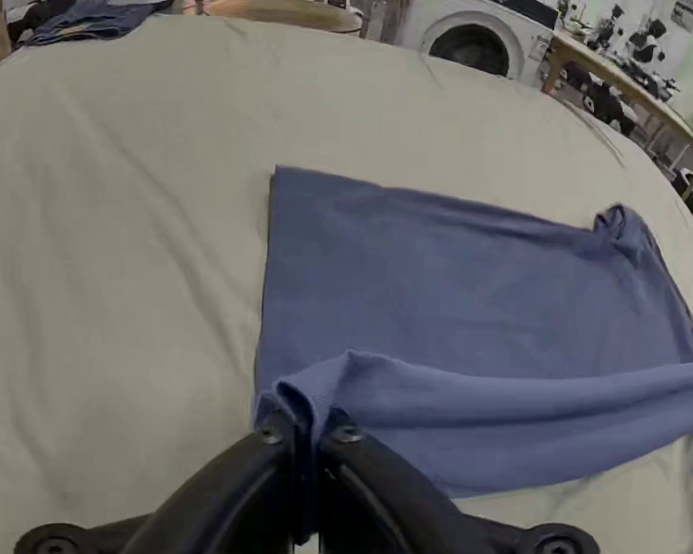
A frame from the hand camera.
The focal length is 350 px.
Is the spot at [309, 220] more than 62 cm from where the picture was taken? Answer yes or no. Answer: no
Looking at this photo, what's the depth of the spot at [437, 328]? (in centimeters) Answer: 27.6 cm
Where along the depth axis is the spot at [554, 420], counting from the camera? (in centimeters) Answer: 20.4 cm
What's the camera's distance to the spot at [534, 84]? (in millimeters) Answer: 1214 mm
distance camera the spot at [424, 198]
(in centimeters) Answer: 35.4 cm
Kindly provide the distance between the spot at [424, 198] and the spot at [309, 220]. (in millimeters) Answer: 129 mm
